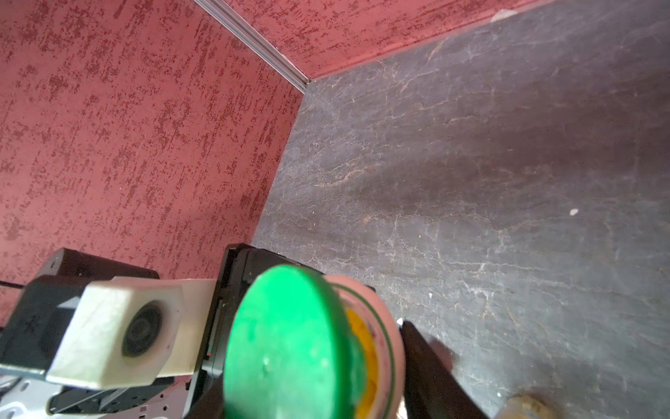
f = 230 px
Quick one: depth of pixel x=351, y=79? 605 mm.
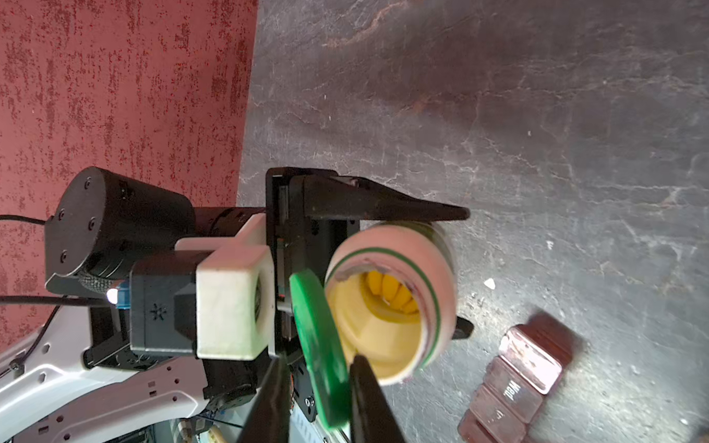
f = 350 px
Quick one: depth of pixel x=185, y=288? 117 mm.
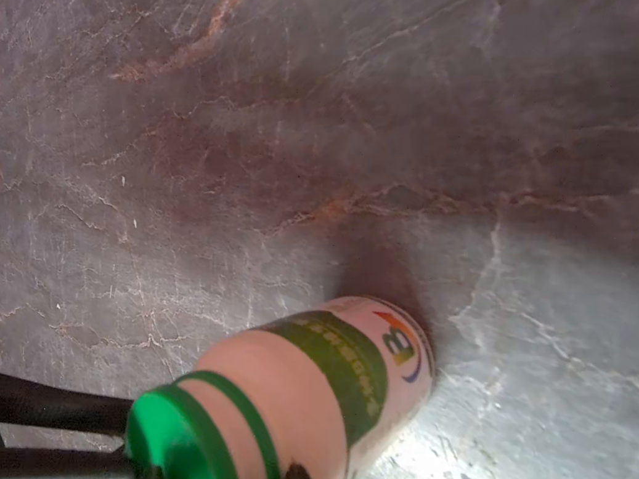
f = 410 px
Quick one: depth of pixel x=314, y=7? 186 mm.
